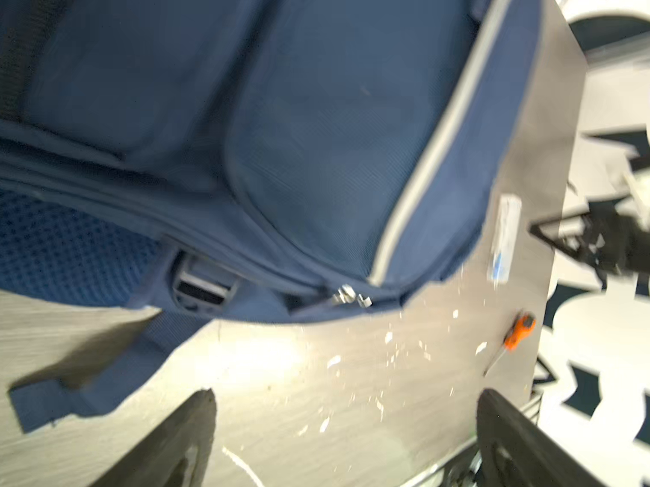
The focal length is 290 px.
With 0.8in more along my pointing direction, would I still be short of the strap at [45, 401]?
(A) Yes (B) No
A
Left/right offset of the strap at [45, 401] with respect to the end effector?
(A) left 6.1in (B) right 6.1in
A
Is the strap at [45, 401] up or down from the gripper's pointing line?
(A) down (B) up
A
